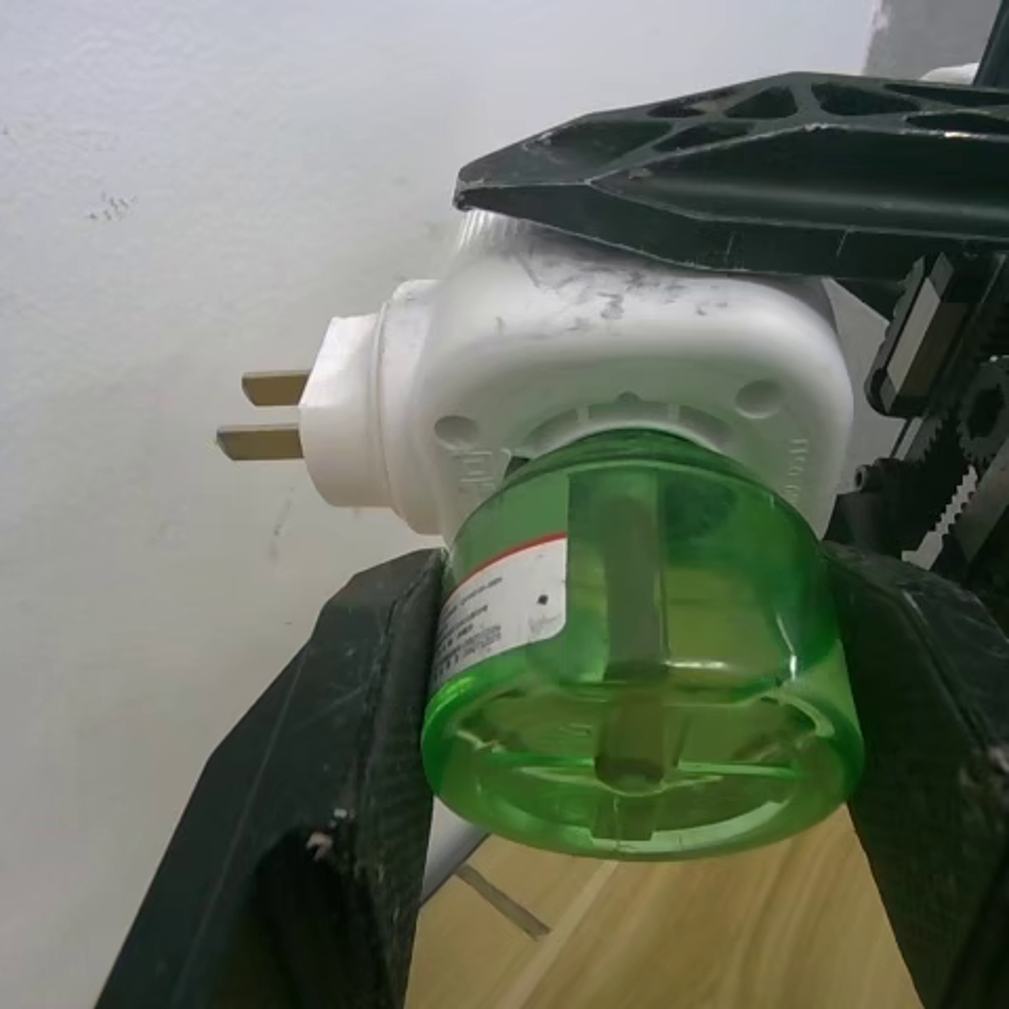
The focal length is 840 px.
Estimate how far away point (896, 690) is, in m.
0.070
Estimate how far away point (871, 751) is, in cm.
7.4
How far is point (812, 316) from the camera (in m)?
0.091
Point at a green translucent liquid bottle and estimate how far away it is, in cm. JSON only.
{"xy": [640, 698], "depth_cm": 7.6}
